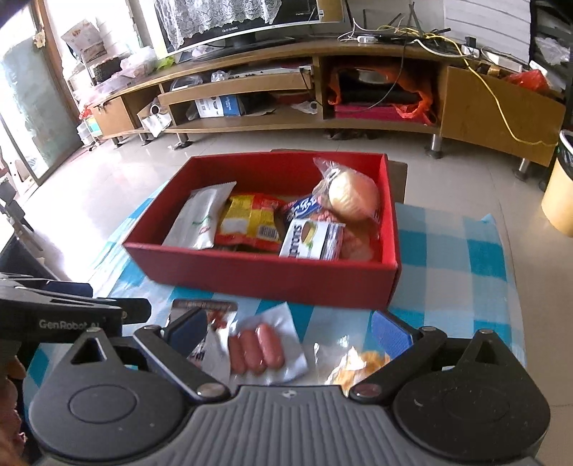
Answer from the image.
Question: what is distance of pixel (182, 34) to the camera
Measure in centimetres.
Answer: 83.6

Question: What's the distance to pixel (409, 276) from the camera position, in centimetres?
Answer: 26.3

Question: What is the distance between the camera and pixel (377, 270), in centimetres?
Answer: 19.8

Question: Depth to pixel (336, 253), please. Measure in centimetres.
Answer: 25.8

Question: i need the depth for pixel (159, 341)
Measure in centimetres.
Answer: 7.8

